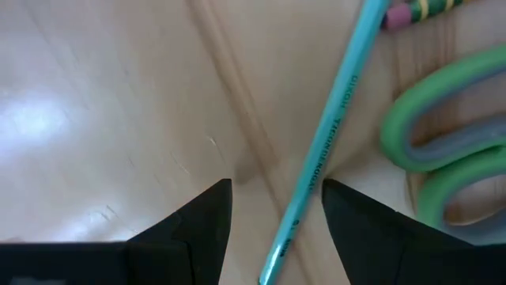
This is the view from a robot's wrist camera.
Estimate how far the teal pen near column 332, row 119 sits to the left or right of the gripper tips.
right: 2 centimeters
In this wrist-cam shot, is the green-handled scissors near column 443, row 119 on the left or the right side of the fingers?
right
